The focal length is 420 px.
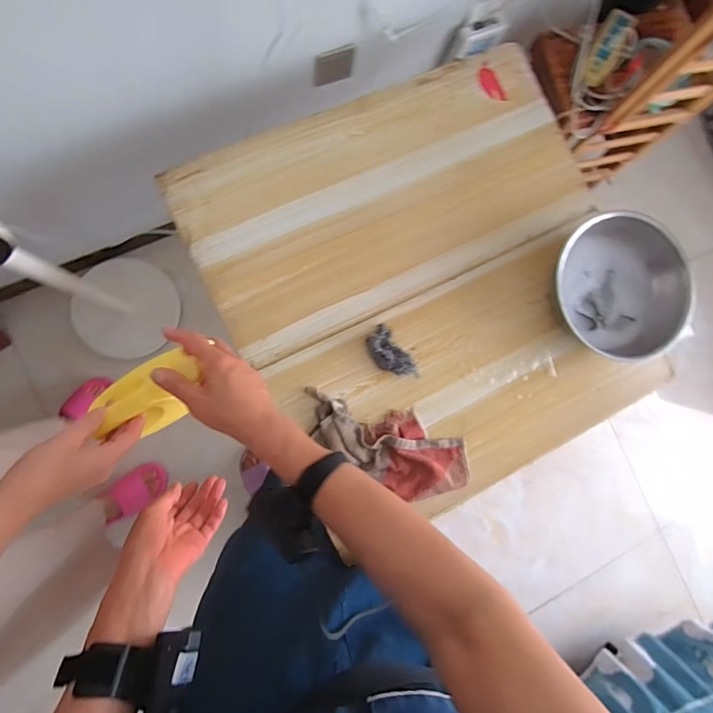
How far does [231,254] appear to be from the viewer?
0.752 meters

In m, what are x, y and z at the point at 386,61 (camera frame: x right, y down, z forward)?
(0.063, -0.618, 0.869)

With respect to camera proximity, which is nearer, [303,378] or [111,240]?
[303,378]

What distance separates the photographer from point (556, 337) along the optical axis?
0.841 metres

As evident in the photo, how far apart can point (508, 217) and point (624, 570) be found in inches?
49.56

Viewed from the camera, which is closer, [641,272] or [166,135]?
[641,272]

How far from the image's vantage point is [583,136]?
3.429 feet

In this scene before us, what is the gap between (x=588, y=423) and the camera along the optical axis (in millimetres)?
851

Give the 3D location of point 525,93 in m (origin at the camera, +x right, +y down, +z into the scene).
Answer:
(0.346, -0.539, 0.850)

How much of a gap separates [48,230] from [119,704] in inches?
45.94

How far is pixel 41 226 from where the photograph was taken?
1089mm

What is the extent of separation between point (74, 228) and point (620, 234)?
4.396 feet

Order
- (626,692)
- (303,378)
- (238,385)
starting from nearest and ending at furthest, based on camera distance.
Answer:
1. (238,385)
2. (303,378)
3. (626,692)

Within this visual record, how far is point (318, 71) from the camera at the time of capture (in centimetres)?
87.3

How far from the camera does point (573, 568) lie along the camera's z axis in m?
1.339

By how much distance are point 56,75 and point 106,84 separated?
0.348 ft

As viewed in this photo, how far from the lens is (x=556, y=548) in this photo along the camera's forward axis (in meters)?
1.339

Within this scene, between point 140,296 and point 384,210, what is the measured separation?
2.595 ft

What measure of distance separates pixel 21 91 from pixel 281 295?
805 mm

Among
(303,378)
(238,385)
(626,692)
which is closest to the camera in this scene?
(238,385)

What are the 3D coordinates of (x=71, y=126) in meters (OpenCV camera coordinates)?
(-0.711, -0.574, 1.036)

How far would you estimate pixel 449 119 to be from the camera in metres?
0.823

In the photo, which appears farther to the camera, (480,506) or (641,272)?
(480,506)
